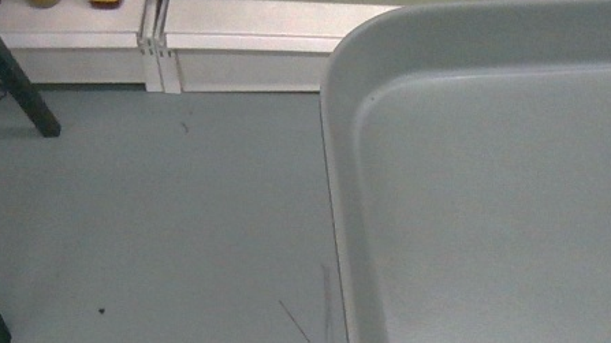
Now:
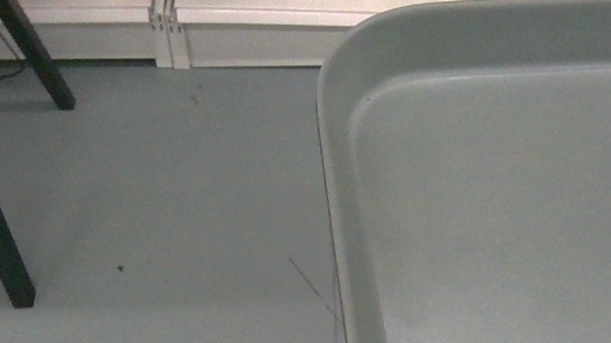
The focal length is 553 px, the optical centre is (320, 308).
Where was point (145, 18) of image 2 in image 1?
[133, 43]
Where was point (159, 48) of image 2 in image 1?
[148, 72]
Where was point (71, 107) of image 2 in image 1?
[56, 134]
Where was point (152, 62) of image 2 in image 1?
[142, 86]
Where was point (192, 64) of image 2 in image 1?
[183, 89]
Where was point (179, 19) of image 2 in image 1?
[169, 44]
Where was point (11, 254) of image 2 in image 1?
out of view
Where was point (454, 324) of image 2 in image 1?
moved
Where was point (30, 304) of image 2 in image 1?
out of view
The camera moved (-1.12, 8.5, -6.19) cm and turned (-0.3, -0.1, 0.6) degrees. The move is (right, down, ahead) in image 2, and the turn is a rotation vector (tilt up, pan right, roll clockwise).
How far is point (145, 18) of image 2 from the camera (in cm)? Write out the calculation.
Match in image 1: (133, 43)
Lens distortion: small
With the camera's turn undone = (133, 43) rotated by (0.3, 0.1, -0.6) degrees = (131, 42)
Disparity in y = 42 - 18 = 24 px
Pixels from centre = 42 - 308 = -266 px
Depth = (focal length * move down - pixels from centre * move ahead) / disparity = (553 * 8.5 - (-266) * (-6.19)) / 24 = (4700.5 - 1646.54) / 24 = 3053.96 / 24 = 127.2 cm
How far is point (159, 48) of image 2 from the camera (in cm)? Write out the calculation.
Match in image 1: (148, 72)
Lens distortion: small
With the camera's turn undone = (148, 72) rotated by (0.3, 0.1, -0.6) degrees = (146, 71)
Disparity in y = 71 - 48 = 23 px
Pixels from centre = 71 - 308 = -237 px
Depth = (focal length * move down - pixels from centre * move ahead) / disparity = (553 * 8.5 - (-237) * (-6.19)) / 23 = (4700.5 - 1467.03) / 23 = 3233.47 / 23 = 140.6 cm
